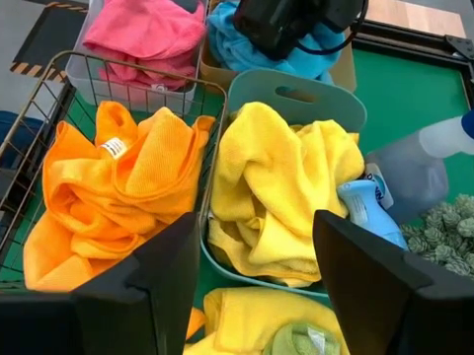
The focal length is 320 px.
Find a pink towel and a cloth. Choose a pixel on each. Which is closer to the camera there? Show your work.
Pink towel: at (144, 33), depth ≈ 45.5 cm
Cloth: at (282, 167), depth ≈ 35.3 cm
Depths: 35.3 < 45.5
Closer to the camera: cloth
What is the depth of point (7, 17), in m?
1.657
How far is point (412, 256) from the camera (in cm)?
7.1
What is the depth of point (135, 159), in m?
0.327
